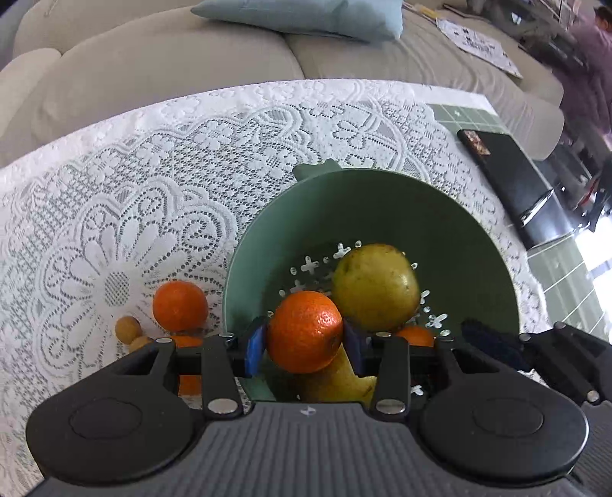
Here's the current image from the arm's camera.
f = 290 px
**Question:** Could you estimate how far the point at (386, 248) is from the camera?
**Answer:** ~197 mm

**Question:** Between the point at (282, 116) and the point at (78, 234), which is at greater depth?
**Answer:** the point at (282, 116)

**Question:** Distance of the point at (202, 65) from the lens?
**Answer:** ~393 mm

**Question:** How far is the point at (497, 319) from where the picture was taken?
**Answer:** ~174 mm

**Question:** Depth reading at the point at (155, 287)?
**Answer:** ~225 mm

